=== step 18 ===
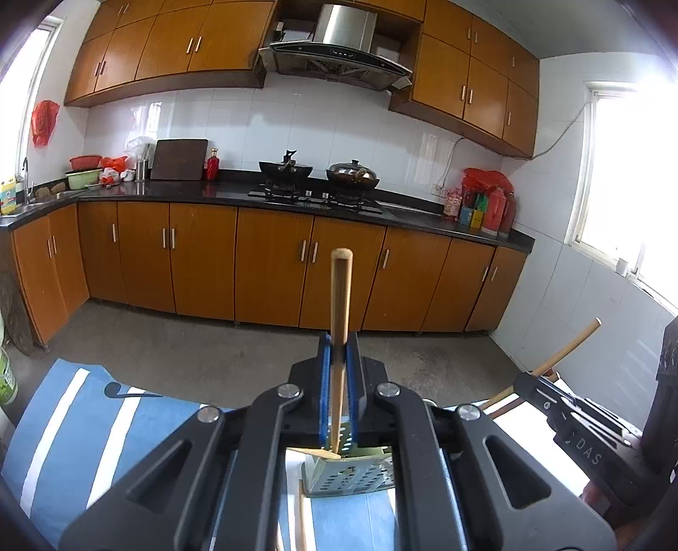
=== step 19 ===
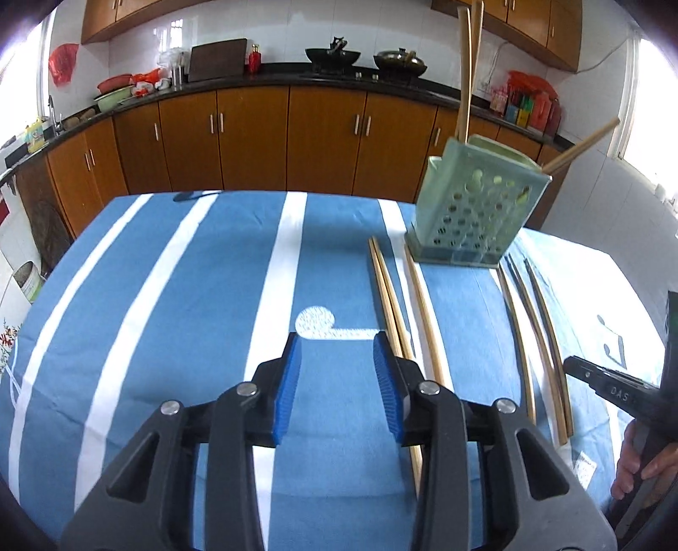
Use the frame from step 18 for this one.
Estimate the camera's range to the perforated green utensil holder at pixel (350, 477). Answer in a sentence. The estimated depth of the perforated green utensil holder at pixel (350, 477) from the camera is 0.7 ft.
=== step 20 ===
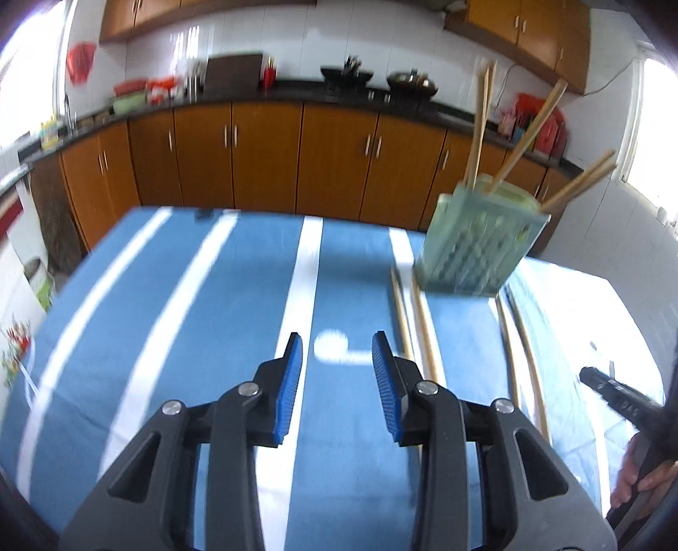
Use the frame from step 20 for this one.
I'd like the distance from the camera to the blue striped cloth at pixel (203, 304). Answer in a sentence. The blue striped cloth at pixel (203, 304) appears at a camera distance of 0.8 ft.
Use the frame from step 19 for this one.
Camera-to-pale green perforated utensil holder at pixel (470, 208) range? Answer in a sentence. The camera's distance to the pale green perforated utensil holder at pixel (470, 208) comes out to 0.8 ft.
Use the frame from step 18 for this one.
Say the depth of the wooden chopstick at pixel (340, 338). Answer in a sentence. In camera coordinates, the wooden chopstick at pixel (340, 338) has a depth of 0.4 ft.
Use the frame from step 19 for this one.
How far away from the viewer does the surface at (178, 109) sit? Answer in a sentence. The estimated depth of the surface at (178, 109) from the camera is 3.3 ft.
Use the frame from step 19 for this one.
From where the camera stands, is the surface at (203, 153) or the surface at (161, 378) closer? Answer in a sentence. When the surface at (203, 153) and the surface at (161, 378) are compared by distance to the camera, the closer is the surface at (161, 378).
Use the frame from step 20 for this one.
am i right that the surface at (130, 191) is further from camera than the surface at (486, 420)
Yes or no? Yes.
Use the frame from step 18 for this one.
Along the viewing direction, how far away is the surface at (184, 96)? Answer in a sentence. Along the camera's viewing axis, the surface at (184, 96) is 4.2 ft out.
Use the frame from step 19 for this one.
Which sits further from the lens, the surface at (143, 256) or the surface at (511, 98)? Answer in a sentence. Seen from the camera, of the surface at (511, 98) and the surface at (143, 256) the further one is the surface at (511, 98).
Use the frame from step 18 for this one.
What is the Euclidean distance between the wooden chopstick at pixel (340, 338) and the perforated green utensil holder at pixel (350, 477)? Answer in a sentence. As the crow flies, the wooden chopstick at pixel (340, 338) to the perforated green utensil holder at pixel (350, 477) is 0.7 ft.
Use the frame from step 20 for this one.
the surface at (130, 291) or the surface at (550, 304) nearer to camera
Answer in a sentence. When the surface at (130, 291) and the surface at (550, 304) are compared by distance to the camera, the closer is the surface at (130, 291).
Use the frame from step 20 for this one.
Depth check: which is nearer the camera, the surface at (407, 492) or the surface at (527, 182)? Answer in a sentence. Of the surface at (407, 492) and the surface at (527, 182), the camera is closer to the surface at (407, 492).
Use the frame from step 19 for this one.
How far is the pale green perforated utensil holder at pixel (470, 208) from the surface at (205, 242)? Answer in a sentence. Measured point to point, the pale green perforated utensil holder at pixel (470, 208) and the surface at (205, 242) are 1.0 ft apart.
